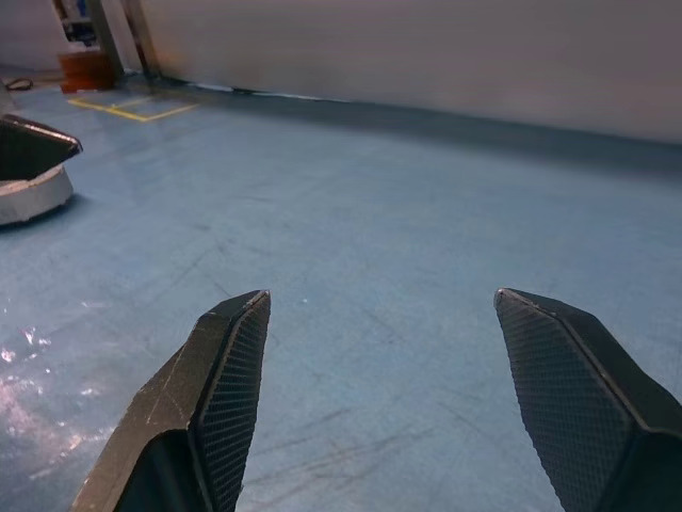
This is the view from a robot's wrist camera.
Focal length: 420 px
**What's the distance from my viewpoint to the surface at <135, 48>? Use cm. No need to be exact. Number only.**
90

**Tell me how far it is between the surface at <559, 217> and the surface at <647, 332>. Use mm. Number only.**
133

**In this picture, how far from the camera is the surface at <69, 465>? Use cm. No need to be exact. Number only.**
20

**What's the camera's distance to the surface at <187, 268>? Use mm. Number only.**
331

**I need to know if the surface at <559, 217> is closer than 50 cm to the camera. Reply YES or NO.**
YES

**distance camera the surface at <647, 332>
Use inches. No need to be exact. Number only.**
9

